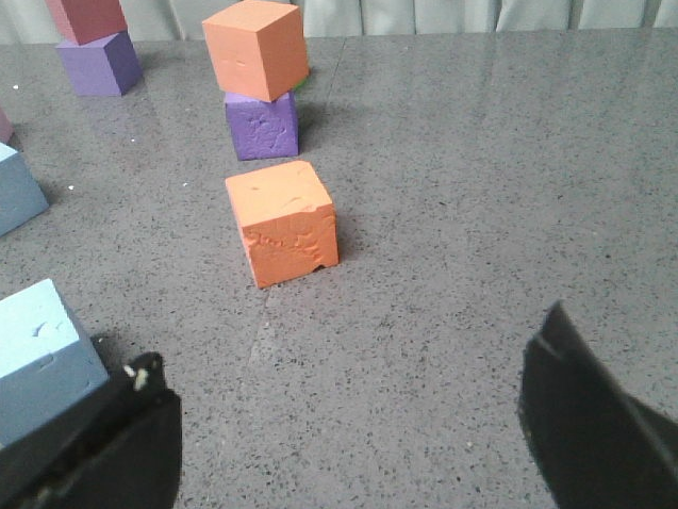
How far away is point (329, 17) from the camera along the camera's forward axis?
2.265 ft

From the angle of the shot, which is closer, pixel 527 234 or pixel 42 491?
pixel 42 491

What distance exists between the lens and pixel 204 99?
0.599 metres

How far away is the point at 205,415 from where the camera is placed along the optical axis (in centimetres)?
30.9

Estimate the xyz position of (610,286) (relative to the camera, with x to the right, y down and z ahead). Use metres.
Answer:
(0.181, 0.022, 0.355)

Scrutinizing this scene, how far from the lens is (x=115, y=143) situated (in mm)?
542

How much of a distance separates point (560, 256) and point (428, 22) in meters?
0.431

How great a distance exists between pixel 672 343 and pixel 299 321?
9.02 inches

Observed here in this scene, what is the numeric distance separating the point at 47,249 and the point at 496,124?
42.0 centimetres

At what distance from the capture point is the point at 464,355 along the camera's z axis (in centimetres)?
32.5

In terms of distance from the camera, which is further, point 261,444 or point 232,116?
point 232,116

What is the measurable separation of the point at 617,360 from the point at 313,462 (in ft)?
0.614

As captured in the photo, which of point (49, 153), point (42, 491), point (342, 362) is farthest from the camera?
point (49, 153)

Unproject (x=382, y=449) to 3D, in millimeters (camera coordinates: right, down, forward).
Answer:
(23, 105, 286)

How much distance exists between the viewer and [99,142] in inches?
21.52

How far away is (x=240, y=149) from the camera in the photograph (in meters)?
0.493

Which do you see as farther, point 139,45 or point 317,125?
point 139,45

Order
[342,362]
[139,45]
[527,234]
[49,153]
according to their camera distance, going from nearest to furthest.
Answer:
[342,362]
[527,234]
[49,153]
[139,45]

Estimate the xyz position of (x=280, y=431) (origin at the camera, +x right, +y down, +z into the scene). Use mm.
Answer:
(-33, 99, 297)

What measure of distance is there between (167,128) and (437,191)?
0.990 feet

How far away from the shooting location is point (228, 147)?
1.707ft

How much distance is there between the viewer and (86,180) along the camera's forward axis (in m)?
0.497

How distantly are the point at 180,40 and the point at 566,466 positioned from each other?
77.0 centimetres
